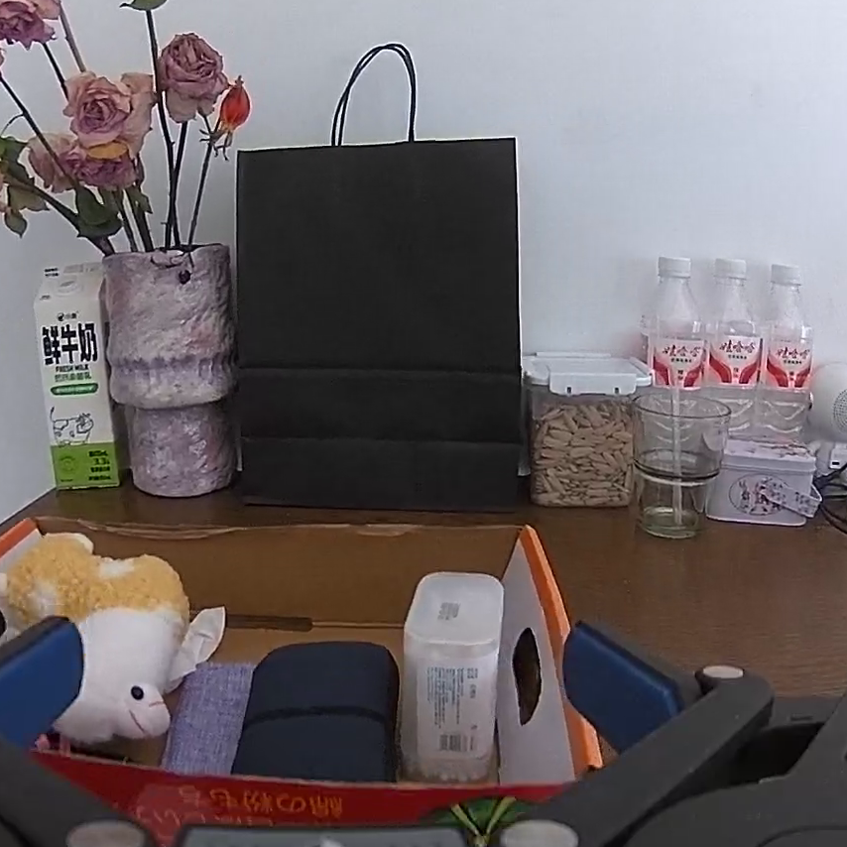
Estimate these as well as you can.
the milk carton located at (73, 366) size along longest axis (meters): 0.230
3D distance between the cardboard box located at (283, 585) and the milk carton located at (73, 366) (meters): 0.381
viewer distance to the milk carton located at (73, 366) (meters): 0.714
